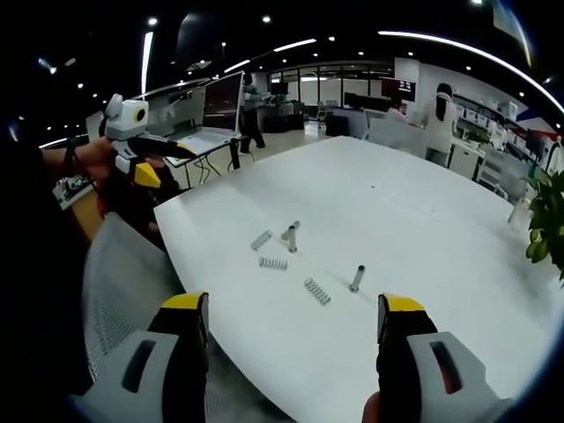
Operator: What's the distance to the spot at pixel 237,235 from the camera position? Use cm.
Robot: Approximately 40.7 centimeters.
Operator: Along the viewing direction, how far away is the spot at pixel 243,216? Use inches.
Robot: Approximately 18.3 inches.
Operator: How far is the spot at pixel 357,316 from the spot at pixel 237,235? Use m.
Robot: Approximately 0.296 meters.
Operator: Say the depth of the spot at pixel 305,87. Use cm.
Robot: Approximately 499.9 centimeters.
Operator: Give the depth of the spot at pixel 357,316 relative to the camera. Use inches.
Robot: Approximately 9.5 inches.
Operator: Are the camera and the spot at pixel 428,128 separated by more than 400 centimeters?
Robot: No.
